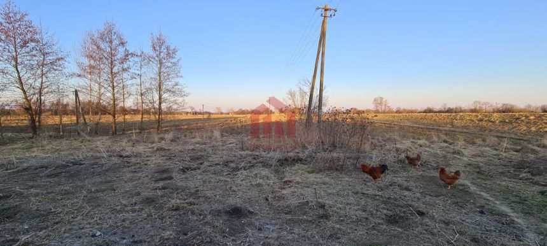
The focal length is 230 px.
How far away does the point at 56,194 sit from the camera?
11.9 feet

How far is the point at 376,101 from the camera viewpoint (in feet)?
255

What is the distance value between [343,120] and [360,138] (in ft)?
2.61

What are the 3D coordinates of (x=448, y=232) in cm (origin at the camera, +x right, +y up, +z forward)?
(196, -122, 262)

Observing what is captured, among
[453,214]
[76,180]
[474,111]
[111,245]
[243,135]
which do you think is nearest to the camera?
[111,245]

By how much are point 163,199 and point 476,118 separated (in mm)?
32541

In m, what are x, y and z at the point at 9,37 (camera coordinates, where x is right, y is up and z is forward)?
(-11.45, 3.70, 10.12)

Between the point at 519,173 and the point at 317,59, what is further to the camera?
the point at 317,59

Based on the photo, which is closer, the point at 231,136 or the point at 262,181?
the point at 262,181

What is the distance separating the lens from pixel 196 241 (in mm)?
2385

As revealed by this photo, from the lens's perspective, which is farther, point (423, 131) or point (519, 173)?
point (423, 131)

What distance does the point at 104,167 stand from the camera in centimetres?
531

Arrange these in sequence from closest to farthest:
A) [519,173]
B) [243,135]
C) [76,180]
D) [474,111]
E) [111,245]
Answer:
[111,245]
[76,180]
[519,173]
[243,135]
[474,111]

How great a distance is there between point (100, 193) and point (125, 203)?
77 cm

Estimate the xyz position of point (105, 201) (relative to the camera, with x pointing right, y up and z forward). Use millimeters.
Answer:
(-2414, -1132, 3365)

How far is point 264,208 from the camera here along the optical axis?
10.5 feet

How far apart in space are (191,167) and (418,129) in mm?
18861

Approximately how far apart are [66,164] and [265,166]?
15.2 ft

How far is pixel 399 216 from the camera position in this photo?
118 inches

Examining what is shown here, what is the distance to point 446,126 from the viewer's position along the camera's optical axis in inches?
832

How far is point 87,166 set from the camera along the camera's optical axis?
17.5 feet

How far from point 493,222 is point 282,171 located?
3.42 m

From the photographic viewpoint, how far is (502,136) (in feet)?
45.2
